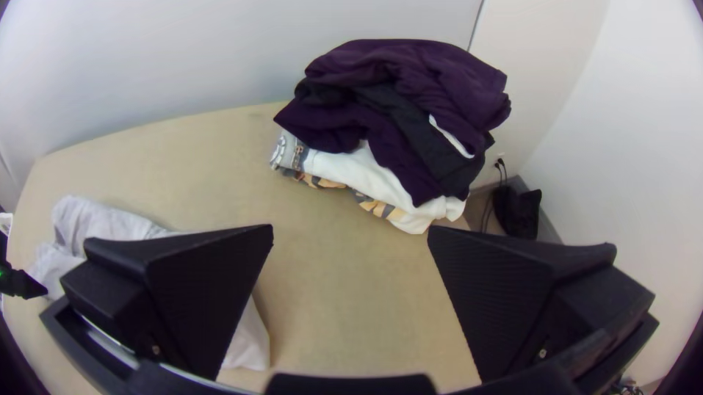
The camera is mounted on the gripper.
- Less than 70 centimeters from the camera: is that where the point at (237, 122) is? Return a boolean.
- True
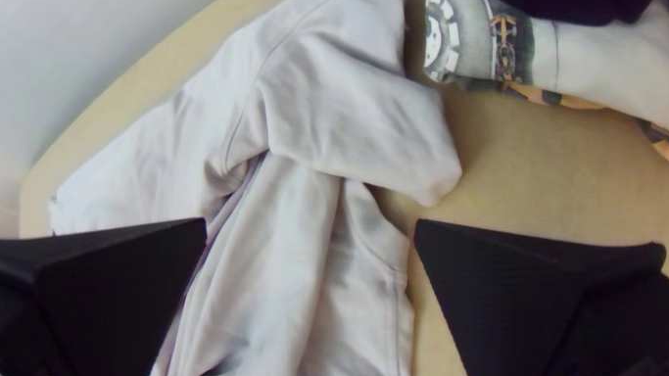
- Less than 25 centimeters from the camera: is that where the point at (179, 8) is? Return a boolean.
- False
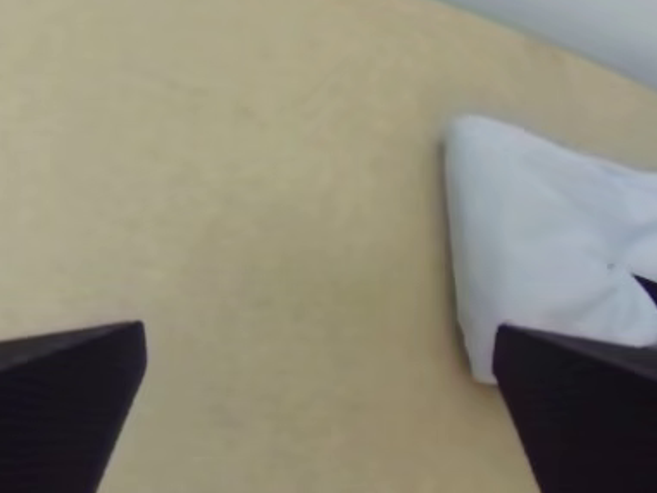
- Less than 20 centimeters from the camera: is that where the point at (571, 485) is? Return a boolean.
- True
